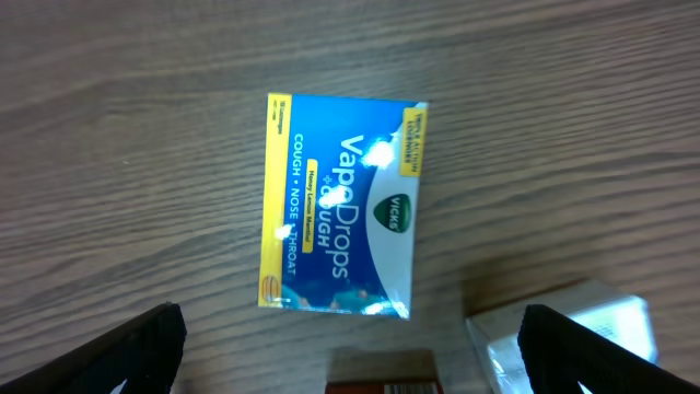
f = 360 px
Prompt: i need the depth for the spot at pixel (356, 300)
Spell it out.
Response: One hundred eighty-five millimetres.

Prompt: What's the distance from my viewpoint to the spot at pixel (527, 338)? Spell it out.
Response: Ninety-one millimetres.

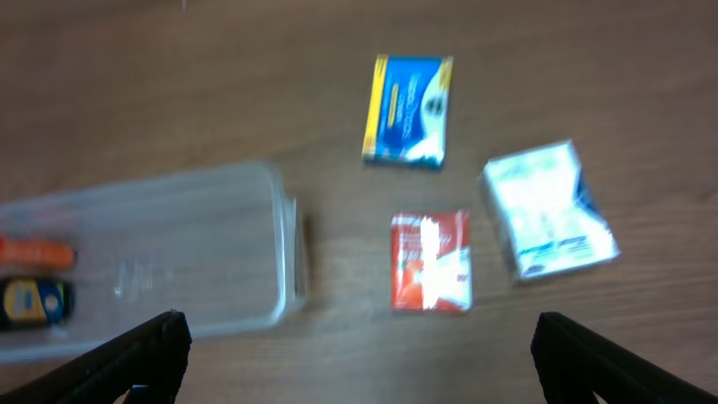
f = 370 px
Prompt: i need the depth for the spot at pixel (681, 282)
Spell it out.
Response: Three hundred twenty-one millimetres.

Prompt: What's the distance from my viewpoint to the spot at pixel (576, 308)? Spell it out.
Response: Three hundred twenty-seven millimetres.

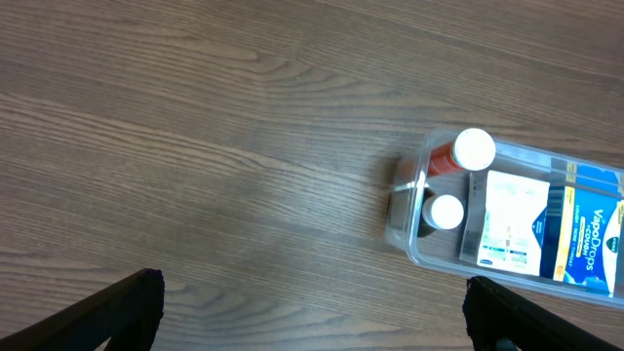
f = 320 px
Prompt: i need the depth for the spot at pixel (392, 175)
Spell it out.
Response: Three hundred ninety millimetres.

Prompt: What's the distance from my viewpoint to the spot at pixel (444, 273)? Spell it out.
Response: Three hundred eighty-four millimetres.

